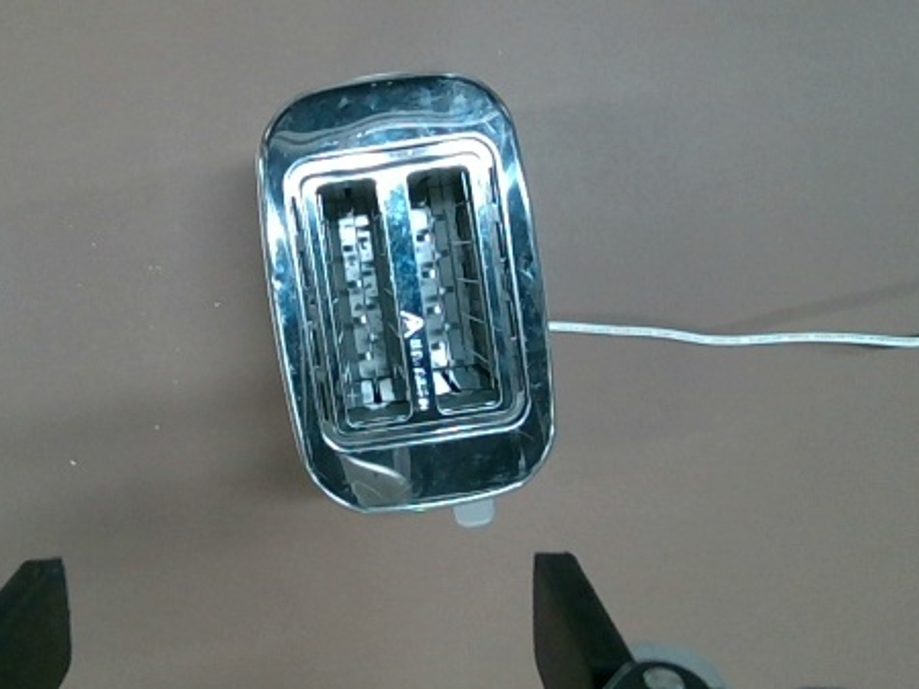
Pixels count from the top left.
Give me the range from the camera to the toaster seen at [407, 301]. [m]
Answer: 0.449 m
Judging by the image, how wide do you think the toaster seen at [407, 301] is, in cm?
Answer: 15.6 cm
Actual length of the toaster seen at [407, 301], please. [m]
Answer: 0.247 m
